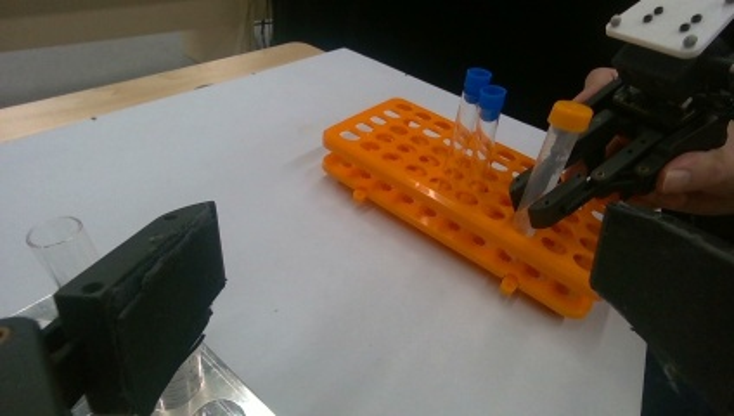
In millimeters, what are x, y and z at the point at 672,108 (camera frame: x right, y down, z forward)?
(186, -60, 225)

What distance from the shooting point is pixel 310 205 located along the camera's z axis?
12.52 inches

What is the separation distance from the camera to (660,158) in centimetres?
22.1

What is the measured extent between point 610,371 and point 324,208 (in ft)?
0.76

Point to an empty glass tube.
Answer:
[57,248]

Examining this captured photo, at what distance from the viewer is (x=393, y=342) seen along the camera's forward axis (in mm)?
233

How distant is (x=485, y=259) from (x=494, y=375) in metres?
0.08

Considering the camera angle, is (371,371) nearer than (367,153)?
Yes

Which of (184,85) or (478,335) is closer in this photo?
(478,335)

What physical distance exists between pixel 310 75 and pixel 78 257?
1.451ft

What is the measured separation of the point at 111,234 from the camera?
0.26m

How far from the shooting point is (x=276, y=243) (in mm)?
279

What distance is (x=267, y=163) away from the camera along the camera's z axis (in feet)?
1.15

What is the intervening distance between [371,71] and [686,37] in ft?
1.39

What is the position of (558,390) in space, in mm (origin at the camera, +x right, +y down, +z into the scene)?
(117, 112, 226)

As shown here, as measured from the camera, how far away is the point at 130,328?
0.06m

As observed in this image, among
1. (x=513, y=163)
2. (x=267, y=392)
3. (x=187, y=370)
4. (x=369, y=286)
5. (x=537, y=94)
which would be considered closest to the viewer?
(x=187, y=370)

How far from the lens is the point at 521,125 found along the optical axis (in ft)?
1.64
